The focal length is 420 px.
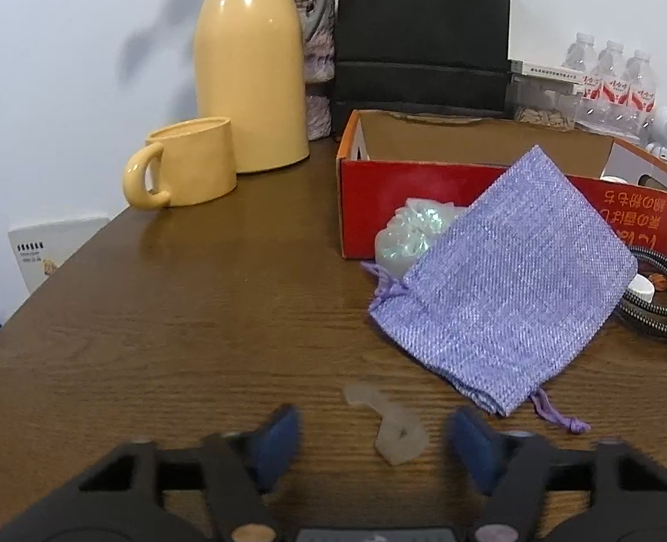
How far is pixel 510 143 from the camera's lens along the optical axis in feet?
1.433

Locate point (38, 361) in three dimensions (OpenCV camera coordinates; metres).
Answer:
(-0.189, 0.050, 0.209)

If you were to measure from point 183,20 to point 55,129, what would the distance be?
0.409 m

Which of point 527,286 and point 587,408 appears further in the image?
point 527,286

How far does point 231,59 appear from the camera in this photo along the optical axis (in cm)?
42.1

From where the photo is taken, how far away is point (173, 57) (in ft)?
2.221

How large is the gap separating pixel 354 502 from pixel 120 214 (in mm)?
400

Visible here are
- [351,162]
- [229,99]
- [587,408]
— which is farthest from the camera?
[229,99]

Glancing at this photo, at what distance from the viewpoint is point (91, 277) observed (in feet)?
0.976

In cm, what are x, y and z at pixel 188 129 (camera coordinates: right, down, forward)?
(-17.0, -16.7, 44.3)

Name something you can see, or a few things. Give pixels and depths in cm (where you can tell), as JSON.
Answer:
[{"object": "brown bench", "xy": [182, 316], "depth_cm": 24.1}, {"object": "red cardboard box", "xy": [487, 183]}, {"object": "purple drawstring pouch", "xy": [504, 299], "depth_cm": 20.2}]

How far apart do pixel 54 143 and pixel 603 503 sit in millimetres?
1084

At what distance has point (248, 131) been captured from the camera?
18.12 inches

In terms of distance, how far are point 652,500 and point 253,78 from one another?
1.615 feet

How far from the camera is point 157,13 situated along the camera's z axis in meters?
0.633

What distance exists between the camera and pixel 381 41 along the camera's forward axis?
54.2 cm

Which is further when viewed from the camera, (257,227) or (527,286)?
(257,227)

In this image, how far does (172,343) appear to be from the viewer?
219 mm
